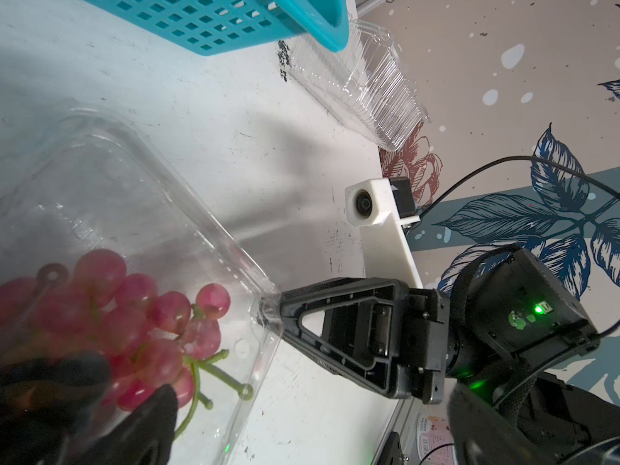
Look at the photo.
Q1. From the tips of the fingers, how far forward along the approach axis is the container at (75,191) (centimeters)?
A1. Close to 7.3 cm.

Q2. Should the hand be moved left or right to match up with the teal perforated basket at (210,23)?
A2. I'm going with left.

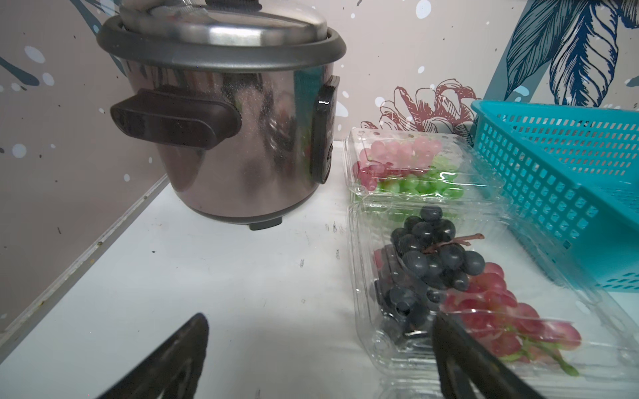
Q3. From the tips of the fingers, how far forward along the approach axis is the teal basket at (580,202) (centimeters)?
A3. Close to 11.1 cm.

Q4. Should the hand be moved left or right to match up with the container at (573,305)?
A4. I'm going with right.

